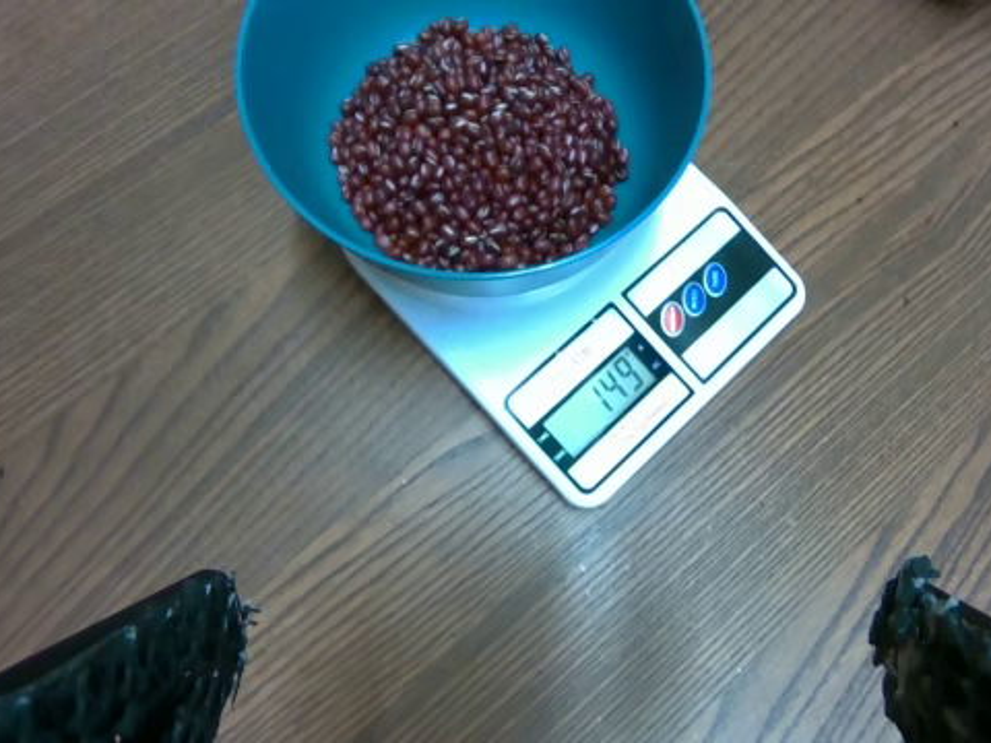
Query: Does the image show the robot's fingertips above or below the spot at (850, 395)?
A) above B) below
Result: B)
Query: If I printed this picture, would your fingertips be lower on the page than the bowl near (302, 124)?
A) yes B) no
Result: A)
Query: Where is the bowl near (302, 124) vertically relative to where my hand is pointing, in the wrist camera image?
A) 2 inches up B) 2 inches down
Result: A)
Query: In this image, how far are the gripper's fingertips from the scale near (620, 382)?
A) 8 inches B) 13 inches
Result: A)
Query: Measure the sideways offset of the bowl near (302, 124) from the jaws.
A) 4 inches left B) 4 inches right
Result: A)
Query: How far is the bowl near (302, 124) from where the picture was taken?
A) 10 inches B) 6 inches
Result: A)
